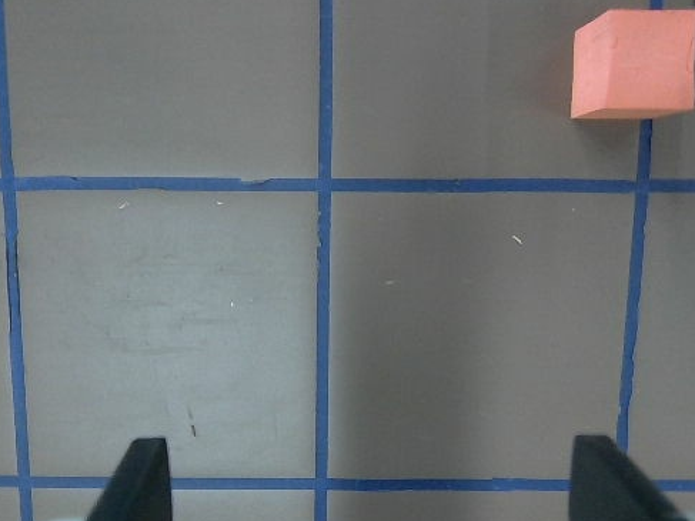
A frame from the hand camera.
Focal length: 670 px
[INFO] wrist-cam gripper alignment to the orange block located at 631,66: right 184 mm, up 122 mm
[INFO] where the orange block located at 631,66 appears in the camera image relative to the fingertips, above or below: above
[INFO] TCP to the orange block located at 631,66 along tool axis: 312 mm
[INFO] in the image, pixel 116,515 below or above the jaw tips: below
